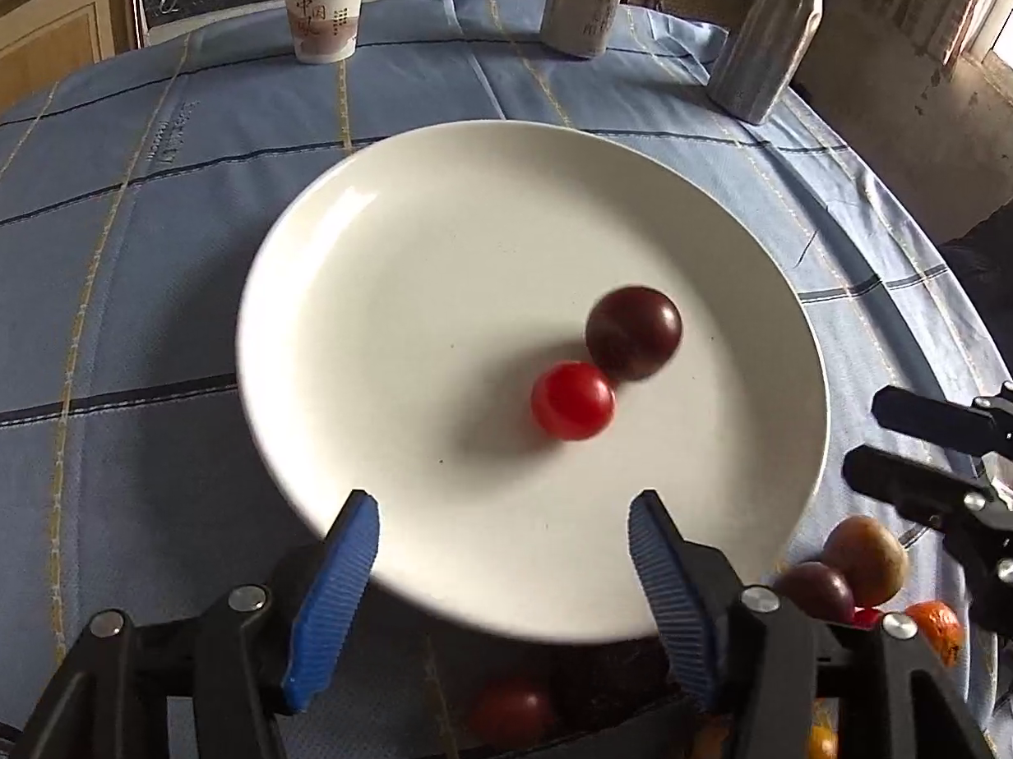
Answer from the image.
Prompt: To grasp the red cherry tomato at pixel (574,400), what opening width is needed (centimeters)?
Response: 3.1 cm

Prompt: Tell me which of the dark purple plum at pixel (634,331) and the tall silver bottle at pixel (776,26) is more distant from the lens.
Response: The tall silver bottle

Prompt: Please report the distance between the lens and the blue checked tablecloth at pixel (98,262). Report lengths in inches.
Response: 8.4 in

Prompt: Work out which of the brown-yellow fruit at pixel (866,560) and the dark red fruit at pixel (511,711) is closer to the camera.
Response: The dark red fruit

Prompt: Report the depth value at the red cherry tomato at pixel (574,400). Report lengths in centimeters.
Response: 17.6 cm

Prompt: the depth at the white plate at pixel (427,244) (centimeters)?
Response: 23.7 cm

